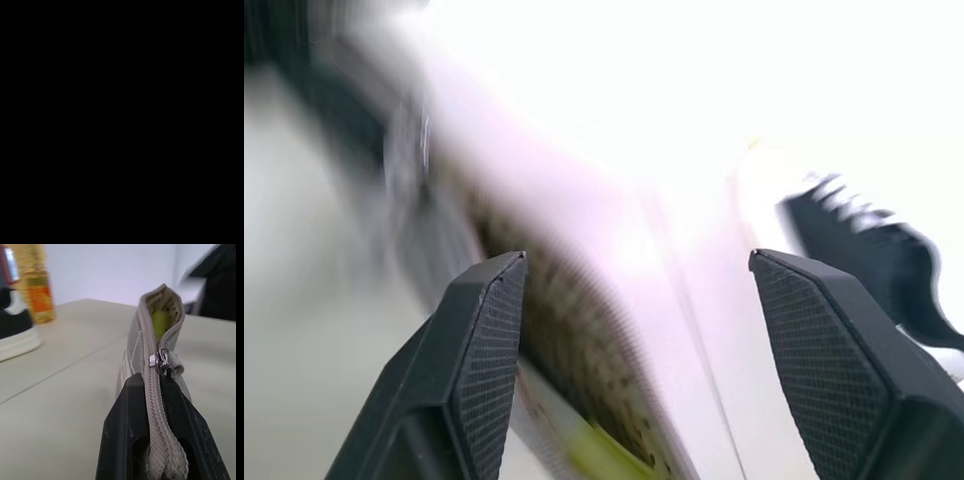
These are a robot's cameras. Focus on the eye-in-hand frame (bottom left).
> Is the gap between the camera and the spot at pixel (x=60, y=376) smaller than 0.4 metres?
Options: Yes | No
Yes
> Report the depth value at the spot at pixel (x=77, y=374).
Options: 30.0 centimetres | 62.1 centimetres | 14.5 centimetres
30.0 centimetres
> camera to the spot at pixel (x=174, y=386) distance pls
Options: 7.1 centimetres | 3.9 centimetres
7.1 centimetres
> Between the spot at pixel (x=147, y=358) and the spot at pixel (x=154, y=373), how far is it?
1.1 centimetres
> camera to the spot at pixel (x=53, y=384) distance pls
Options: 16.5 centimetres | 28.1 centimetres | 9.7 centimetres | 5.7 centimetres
28.1 centimetres
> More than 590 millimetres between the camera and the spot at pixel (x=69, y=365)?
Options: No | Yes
No
